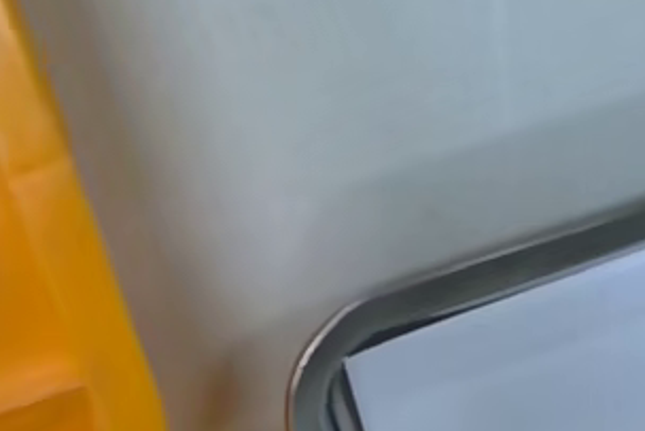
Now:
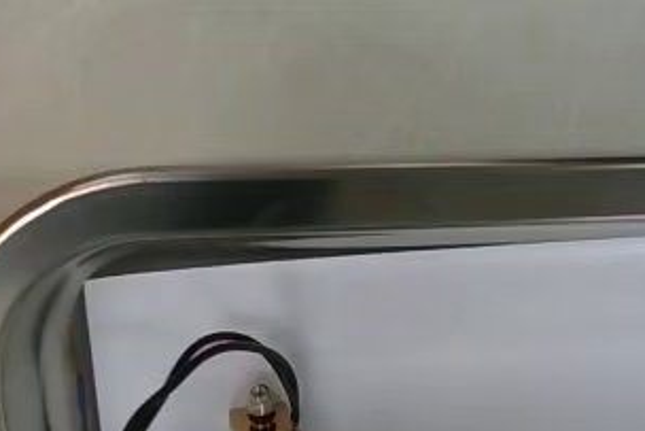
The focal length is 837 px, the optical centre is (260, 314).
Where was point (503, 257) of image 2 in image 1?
[585, 278]
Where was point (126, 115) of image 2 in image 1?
[341, 262]
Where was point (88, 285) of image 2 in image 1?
[342, 366]
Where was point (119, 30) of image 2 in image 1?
[327, 217]
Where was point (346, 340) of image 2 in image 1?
[502, 356]
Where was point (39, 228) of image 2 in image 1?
[328, 339]
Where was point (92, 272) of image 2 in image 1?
[344, 357]
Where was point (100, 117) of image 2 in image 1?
[327, 268]
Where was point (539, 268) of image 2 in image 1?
[610, 278]
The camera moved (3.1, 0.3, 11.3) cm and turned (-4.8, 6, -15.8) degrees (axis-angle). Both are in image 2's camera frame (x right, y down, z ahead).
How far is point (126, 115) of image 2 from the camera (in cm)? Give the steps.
Match in image 1: (341, 262)
Lens distortion: small
With the camera's turn undone = (341, 262) rotated by (4.8, -6, 15.8) degrees = (275, 205)
Parallax in x = 275 - 126 = 149 px
Pixels from centre = 275 - 260 = 15 px
Depth = (focal length * move right - pixels from centre * move ahead) / parallax = (837 * 3.1 - 15 * 11.3) / 149 = (2594.7 - 169.5) / 149 = 2425.2 / 149 = 16.3 cm
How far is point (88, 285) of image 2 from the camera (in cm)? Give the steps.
Match in image 1: (342, 366)
Lens distortion: small
With the camera's turn undone = (342, 366) rotated by (4.8, -6, 15.8) degrees = (248, 305)
Parallax in x = 248 - 88 = 160 px
Pixels from centre = 248 - 260 = -12 px
Depth = (focal length * move right - pixels from centre * move ahead) / parallax = (837 * 3.1 - (-12) * 11.3) / 160 = (2594.7 - (-135.6)) / 160 = 2730.3 / 160 = 17.1 cm
